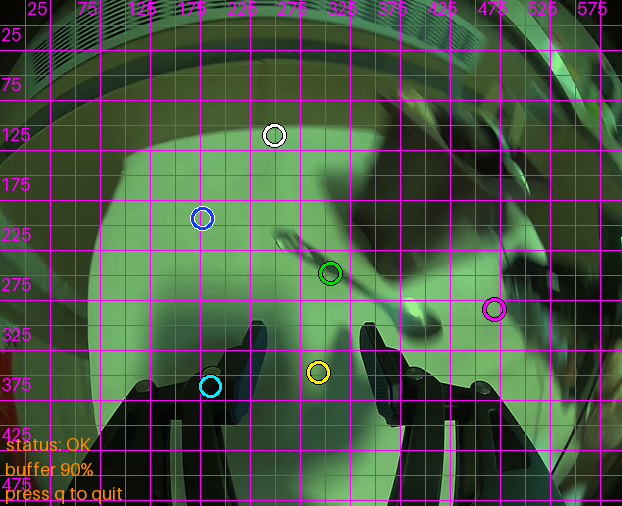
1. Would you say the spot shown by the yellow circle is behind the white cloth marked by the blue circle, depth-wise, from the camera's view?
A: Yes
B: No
B
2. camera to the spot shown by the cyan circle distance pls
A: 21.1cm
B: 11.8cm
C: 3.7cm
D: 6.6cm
D
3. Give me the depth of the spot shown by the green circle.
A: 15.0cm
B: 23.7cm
A
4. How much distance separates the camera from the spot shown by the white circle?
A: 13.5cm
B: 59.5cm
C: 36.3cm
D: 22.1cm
D
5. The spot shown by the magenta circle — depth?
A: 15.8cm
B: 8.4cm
A
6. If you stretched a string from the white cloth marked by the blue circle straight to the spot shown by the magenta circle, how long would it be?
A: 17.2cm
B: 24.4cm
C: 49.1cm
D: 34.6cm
B
